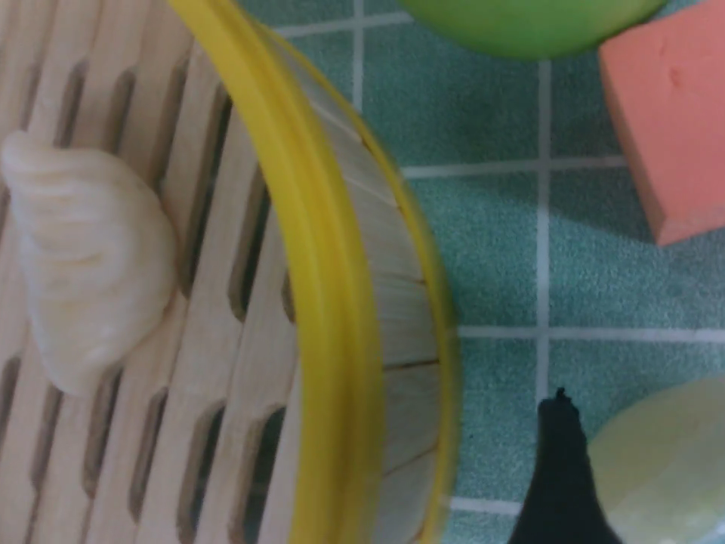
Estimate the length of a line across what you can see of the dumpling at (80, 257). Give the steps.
Actual size ~ 3.7 cm
Edges: (21, 269), (175, 240)
Apparent size = sqrt((175 - 21)**2 + (269 - 240)**2) = 157 px
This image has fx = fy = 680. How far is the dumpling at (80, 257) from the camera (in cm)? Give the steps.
Depth = focal length * actual size / apparent size = 680 * 3.7 / 157 = 16.0 cm
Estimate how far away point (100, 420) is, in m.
0.162
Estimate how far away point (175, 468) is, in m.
0.149
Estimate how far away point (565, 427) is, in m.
0.102
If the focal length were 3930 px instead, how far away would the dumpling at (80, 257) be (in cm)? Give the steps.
Depth = focal length * actual size / apparent size = 3930 * 3.7 / 157 = 92.6 cm
